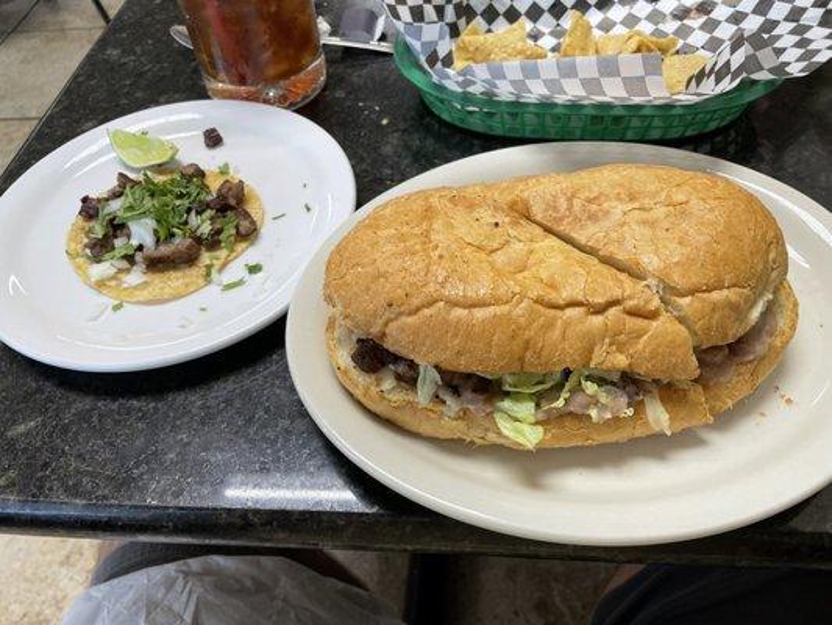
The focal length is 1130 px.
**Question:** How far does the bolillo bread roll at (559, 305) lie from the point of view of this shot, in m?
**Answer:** 0.471 m

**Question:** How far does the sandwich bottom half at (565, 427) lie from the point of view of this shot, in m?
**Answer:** 0.480 m

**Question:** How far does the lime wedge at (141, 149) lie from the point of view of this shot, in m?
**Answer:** 0.658 m

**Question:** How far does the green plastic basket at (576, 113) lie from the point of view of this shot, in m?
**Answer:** 0.595 m

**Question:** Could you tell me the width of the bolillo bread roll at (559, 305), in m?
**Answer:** 0.114 m

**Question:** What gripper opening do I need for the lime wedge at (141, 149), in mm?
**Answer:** 20 mm

